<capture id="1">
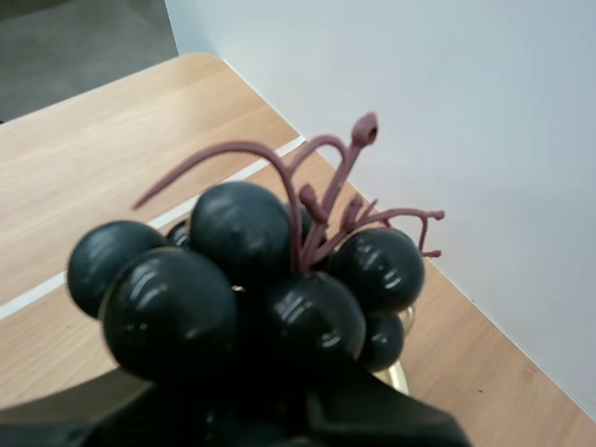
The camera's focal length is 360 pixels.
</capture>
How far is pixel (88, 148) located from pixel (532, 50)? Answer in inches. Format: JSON {"estimate_in": 16.8}
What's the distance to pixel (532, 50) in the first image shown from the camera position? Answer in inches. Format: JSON {"estimate_in": 7.8}
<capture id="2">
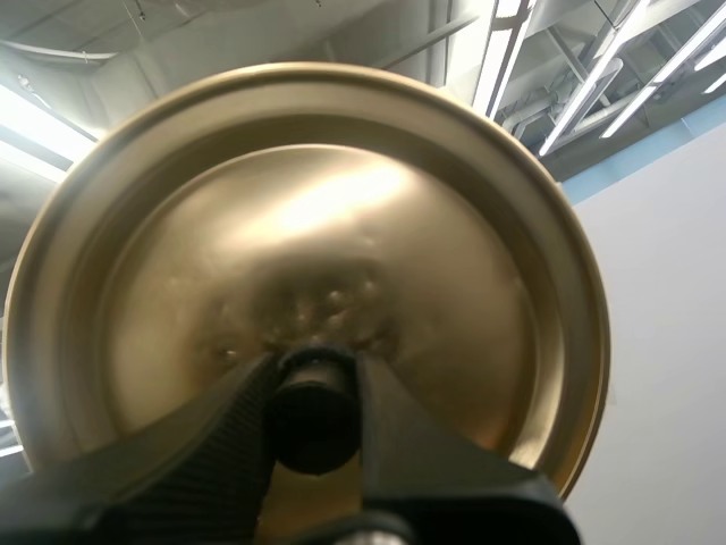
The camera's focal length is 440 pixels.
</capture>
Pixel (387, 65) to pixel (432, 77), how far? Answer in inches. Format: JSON {"estimate_in": 14.0}
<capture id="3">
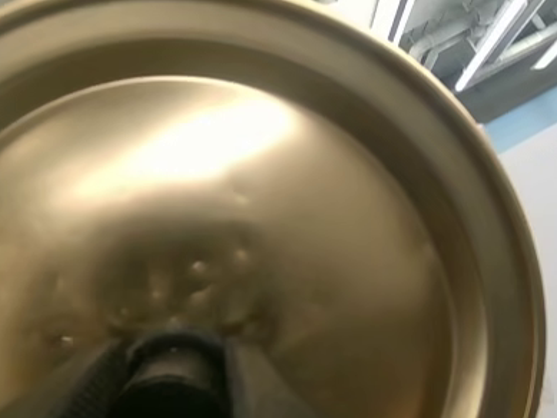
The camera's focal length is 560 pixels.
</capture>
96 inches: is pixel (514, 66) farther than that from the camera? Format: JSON {"estimate": true}
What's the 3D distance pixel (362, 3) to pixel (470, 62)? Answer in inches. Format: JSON {"estimate_in": 74.5}
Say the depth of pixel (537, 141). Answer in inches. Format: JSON {"estimate_in": 20.7}
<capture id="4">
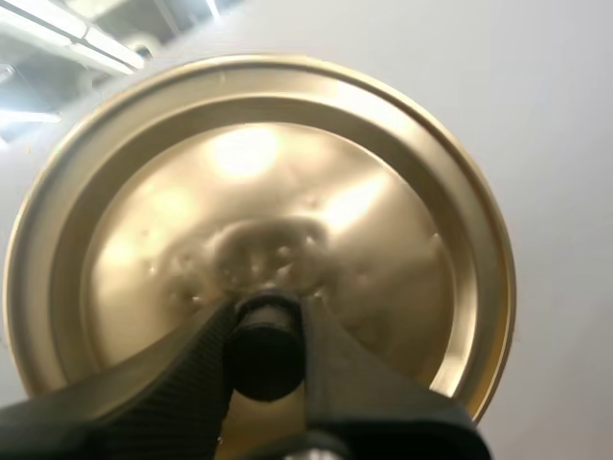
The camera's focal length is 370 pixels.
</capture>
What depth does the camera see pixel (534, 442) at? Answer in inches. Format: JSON {"estimate_in": 19.5}
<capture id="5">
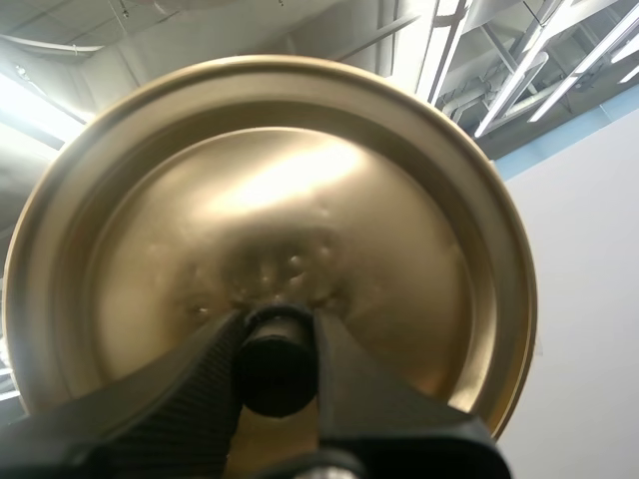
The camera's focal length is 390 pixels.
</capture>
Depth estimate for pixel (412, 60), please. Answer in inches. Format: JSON {"estimate_in": 90.4}
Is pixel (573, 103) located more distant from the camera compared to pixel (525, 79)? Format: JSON {"estimate": true}
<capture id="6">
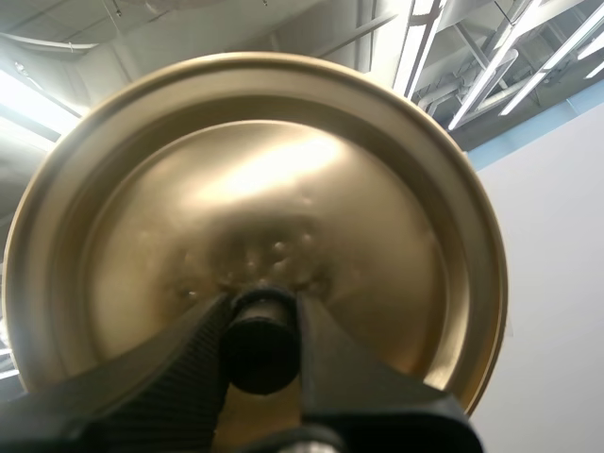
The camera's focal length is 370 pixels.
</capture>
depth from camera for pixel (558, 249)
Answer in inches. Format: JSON {"estimate_in": 19.0}
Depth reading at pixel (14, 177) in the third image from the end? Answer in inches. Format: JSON {"estimate_in": 13.0}
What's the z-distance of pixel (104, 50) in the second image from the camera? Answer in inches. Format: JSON {"estimate_in": 60.1}
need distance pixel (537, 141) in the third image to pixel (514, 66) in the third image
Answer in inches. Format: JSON {"estimate_in": 185.0}
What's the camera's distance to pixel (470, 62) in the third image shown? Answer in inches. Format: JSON {"estimate_in": 163.1}
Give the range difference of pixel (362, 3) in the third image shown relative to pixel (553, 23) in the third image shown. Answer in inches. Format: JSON {"estimate_in": -79.8}
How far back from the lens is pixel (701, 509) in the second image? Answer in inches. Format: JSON {"estimate_in": 17.8}
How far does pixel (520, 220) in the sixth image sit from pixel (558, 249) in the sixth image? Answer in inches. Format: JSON {"estimate_in": 2.4}
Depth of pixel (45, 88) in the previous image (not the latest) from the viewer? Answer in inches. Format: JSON {"estimate_in": 59.1}
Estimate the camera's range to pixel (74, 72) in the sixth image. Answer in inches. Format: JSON {"estimate_in": 60.7}
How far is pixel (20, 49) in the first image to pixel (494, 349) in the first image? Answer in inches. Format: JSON {"estimate_in": 66.9}
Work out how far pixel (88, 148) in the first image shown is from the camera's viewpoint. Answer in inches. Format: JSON {"estimate_in": 16.1}
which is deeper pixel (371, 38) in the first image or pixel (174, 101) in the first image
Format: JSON {"estimate": "pixel (174, 101) in the first image"}
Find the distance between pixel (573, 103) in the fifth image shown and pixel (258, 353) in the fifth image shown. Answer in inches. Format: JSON {"estimate_in": 220.7}
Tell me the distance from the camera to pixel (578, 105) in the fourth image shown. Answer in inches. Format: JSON {"estimate_in": 14.7}
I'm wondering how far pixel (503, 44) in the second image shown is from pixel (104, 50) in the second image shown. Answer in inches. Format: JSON {"estimate_in": 63.7}
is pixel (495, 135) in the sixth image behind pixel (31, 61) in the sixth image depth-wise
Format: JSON {"estimate": true}
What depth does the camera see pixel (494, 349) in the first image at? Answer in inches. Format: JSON {"estimate_in": 13.1}
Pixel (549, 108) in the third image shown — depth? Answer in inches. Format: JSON {"estimate_in": 184.5}
